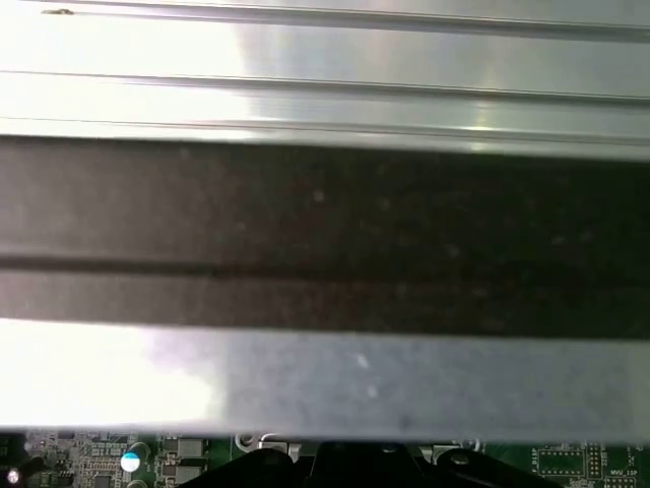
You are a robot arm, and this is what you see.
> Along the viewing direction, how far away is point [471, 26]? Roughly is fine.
21 cm
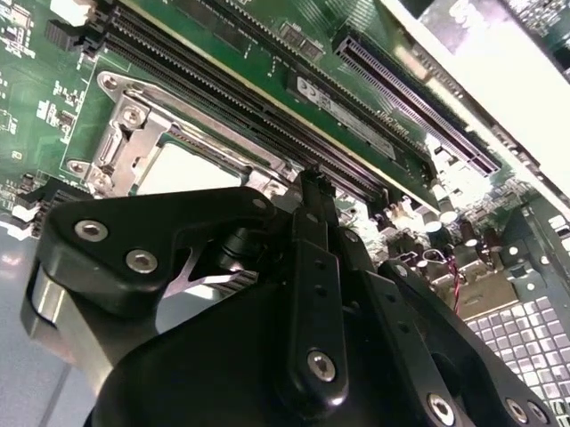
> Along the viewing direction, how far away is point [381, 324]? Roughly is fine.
8 cm
